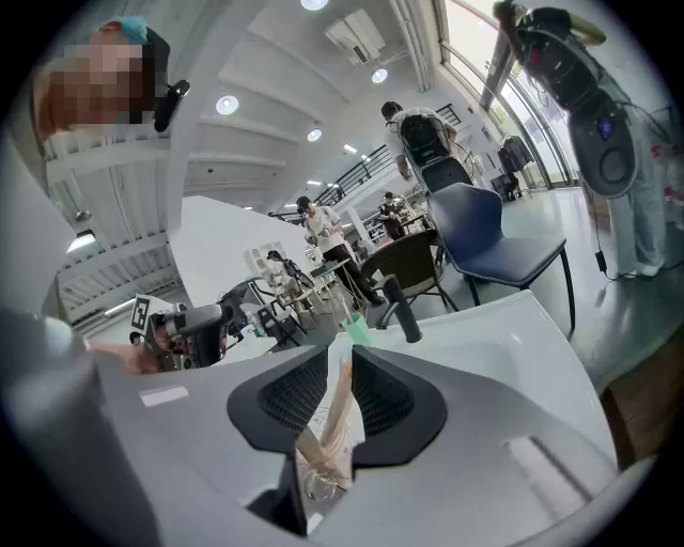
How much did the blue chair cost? I can't tell the blue chair's price from the photo.
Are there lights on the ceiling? Yes, there are several lights on the ceiling.
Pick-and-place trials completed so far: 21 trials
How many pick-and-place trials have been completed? 21 trials
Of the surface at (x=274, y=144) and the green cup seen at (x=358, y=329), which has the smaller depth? green cup seen at (x=358, y=329)
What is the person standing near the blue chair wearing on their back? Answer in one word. Backpack
